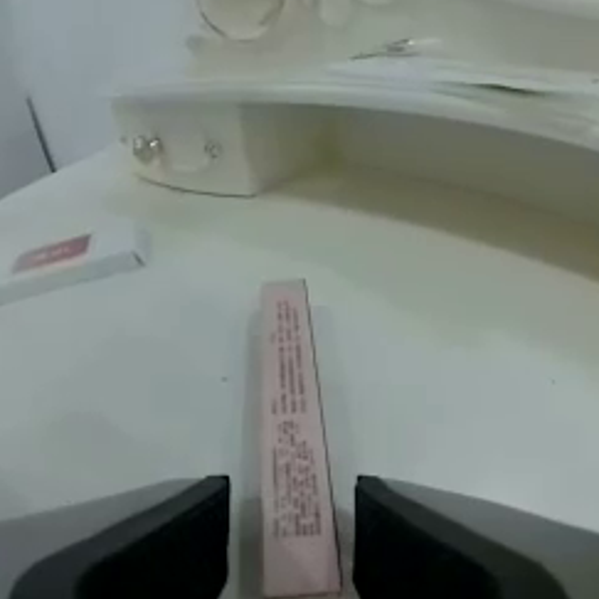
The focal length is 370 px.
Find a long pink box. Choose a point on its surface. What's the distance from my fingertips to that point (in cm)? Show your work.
Where the fingertips would meet: pixel (275, 471), depth: about 10.7 cm
Long pink box: pixel (292, 417), depth: about 12.2 cm
Ahead = object depth - fingertip depth = 12.2 - 10.7 = 1.5 cm
Right of the fingertips: about 0.5 cm
Down from the fingertips: about -1.2 cm
Distance = sqrt(ahead^2 + right^2 + down^2) = sqrt(1.5^2 + 0.5^2 + (-1.2)^2) = 2.0 cm
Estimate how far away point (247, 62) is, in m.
0.321
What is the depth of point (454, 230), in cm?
23.1
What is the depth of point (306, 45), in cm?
28.5
